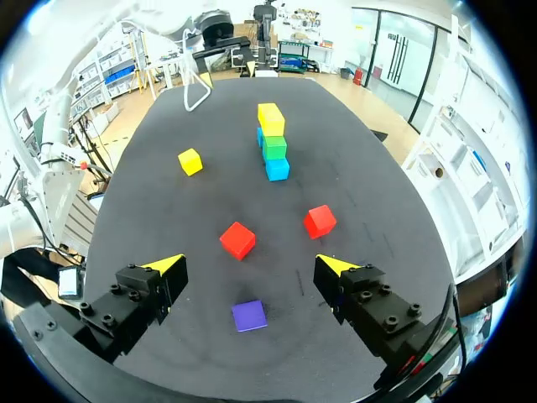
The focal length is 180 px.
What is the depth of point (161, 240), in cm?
22.3
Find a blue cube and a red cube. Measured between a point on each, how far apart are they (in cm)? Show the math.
Blue cube: at (277, 168), depth: about 27.1 cm
Red cube: at (237, 239), depth: about 19.8 cm
Difference in the image plane: about 10.7 cm
Depth difference = 27.1 - 19.8 = 7.3 cm
Total distance = sqrt(difference in the image plane^2 + depth difference^2) = sqrt(10.7^2 + 7.3^2) = 13.0 cm
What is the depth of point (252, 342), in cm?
15.0
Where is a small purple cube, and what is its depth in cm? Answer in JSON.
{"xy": [248, 315], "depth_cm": 14.6}
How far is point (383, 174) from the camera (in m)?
0.312
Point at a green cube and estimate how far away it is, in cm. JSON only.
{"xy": [274, 146], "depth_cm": 25.6}
